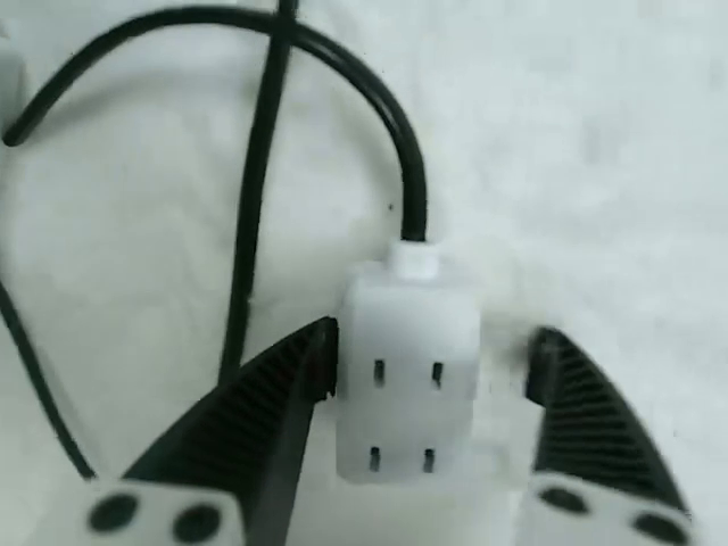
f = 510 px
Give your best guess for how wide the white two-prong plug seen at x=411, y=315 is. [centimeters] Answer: about 3.3 cm
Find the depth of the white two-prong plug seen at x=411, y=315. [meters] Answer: about 0.115 m
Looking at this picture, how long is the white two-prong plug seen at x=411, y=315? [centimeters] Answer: about 5.8 cm
